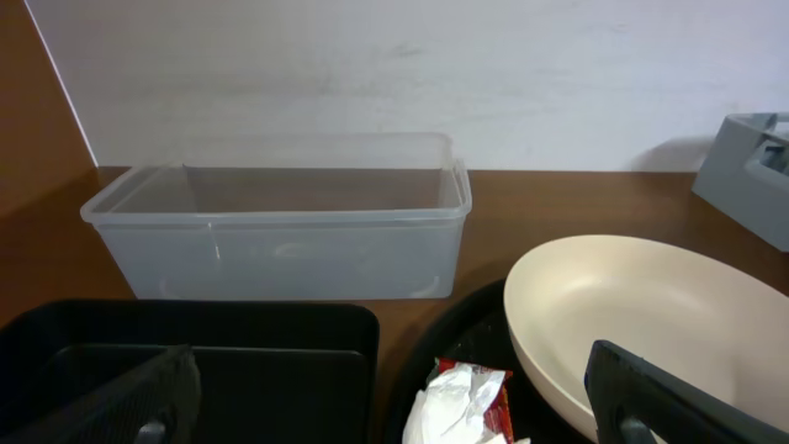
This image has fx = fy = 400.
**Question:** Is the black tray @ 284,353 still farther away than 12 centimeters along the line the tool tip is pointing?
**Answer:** Yes

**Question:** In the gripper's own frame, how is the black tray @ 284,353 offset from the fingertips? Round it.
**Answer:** Left by 9 centimeters / down by 15 centimeters / forward by 16 centimeters

